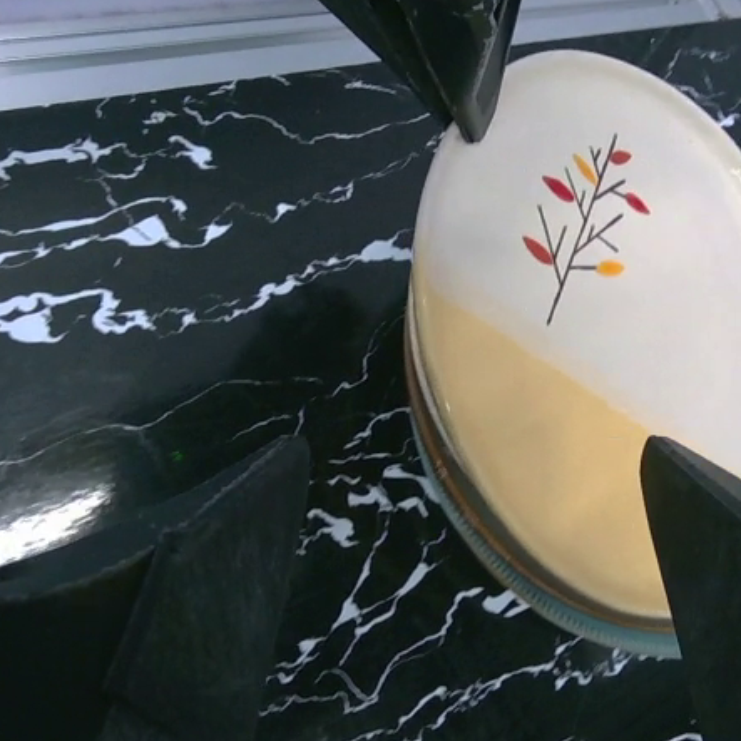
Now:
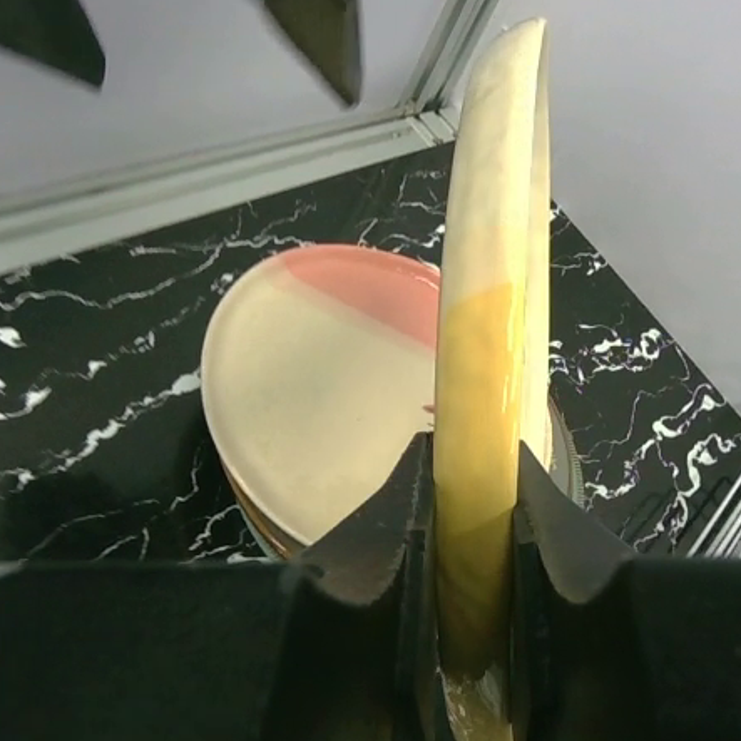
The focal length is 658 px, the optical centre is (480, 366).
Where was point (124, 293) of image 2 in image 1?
[330, 131]
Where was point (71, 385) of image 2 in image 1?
[254, 226]
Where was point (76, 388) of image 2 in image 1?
[258, 231]
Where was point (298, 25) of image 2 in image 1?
moved
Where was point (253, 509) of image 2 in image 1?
[425, 416]
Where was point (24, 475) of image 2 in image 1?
[187, 317]
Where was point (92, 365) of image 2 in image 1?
[281, 208]
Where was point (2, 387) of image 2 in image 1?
[183, 212]
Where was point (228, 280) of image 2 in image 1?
[448, 138]
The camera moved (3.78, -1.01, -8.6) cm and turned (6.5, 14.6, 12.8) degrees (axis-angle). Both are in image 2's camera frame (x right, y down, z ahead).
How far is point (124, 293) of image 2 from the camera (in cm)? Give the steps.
In image 1: (330, 131)
Lens distortion: small
Corrected for the turn = (330, 131) rotated by (-6.5, -14.6, -12.8) degrees = (102, 253)
Shift in y = 253 - 293 = -40 px
Pixels from centre = 253 - 366 = -113 px
Depth = (focal length * move down - pixels from centre * move ahead) / shift = (658 * (-1.01) - (-113) * (-8.6)) / (-40) = (-664.58 - 971.8) / (-40) = -1636.38 / (-40) = 40.9 cm
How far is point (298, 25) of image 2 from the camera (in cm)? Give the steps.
In image 1: it moved, so can't triangulate
Depth ~ 15.4 cm
